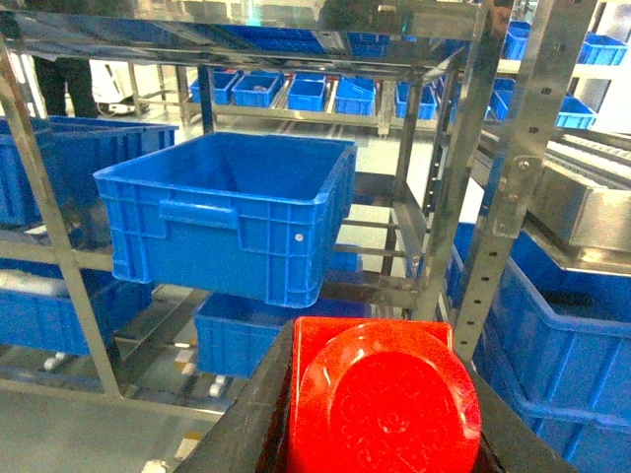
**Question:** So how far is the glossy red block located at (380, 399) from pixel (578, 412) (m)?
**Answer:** about 0.752 m

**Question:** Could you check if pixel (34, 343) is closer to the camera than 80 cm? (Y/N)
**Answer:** N

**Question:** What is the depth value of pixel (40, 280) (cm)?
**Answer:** about 102.3 cm

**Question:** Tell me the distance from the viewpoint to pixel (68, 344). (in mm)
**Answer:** about 1026 mm

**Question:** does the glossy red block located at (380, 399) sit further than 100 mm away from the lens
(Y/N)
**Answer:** N

